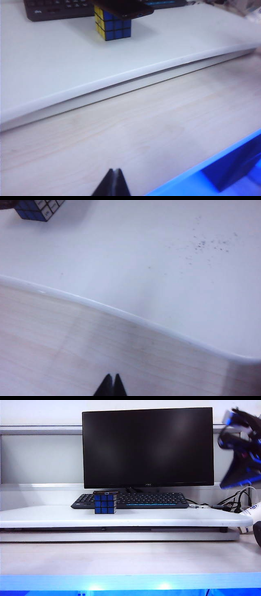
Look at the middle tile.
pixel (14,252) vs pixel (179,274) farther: pixel (14,252)
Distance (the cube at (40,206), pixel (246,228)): 0.288 meters
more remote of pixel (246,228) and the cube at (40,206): the cube at (40,206)
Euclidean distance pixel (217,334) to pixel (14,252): 0.296 meters
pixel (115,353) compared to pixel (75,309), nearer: pixel (115,353)
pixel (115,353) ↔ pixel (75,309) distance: 0.095 meters
